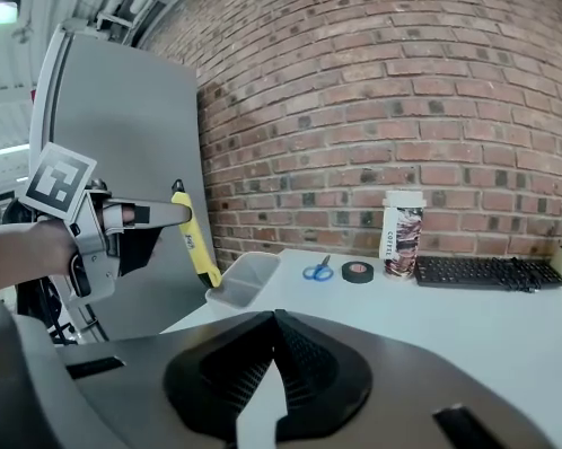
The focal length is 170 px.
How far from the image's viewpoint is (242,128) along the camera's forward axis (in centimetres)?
55.7

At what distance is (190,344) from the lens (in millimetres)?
58

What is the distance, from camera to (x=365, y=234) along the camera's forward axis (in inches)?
17.85

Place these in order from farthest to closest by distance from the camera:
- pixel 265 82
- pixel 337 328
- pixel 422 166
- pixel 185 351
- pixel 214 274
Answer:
1. pixel 265 82
2. pixel 422 166
3. pixel 214 274
4. pixel 337 328
5. pixel 185 351

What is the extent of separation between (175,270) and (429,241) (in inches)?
30.68

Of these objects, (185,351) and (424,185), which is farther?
(424,185)

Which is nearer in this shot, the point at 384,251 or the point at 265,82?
the point at 384,251

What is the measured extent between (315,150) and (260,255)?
0.338 metres

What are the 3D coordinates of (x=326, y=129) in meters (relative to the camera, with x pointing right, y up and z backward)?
(0.129, 0.266, -0.434)

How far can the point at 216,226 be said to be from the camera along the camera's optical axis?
29.09 inches

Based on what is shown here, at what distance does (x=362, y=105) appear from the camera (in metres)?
0.373

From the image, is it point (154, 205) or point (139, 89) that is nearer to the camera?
point (154, 205)

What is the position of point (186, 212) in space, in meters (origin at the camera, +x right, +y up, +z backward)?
(-0.124, 0.016, -0.207)

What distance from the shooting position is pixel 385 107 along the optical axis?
34.9 centimetres

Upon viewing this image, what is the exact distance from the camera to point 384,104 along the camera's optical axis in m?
0.348

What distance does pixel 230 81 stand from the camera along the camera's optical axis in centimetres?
53.1

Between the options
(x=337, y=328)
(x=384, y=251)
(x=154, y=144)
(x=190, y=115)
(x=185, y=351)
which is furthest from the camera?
(x=190, y=115)

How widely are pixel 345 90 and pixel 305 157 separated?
0.726 ft

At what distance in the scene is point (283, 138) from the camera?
49.8cm

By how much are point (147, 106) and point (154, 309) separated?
2.132 ft

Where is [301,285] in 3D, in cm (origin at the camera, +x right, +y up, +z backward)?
(4.6, -13.5, -36.1)

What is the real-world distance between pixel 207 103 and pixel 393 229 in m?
0.814

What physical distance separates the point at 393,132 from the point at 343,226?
0.934 ft
